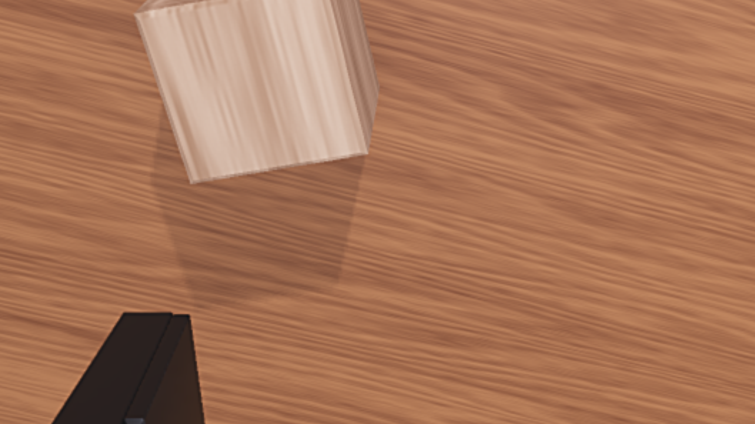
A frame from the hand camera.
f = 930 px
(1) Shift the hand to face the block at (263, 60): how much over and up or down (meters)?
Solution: left by 0.057 and up by 0.004
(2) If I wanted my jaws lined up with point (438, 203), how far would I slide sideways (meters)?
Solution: left by 0.019
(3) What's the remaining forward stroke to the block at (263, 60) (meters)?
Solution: 0.100
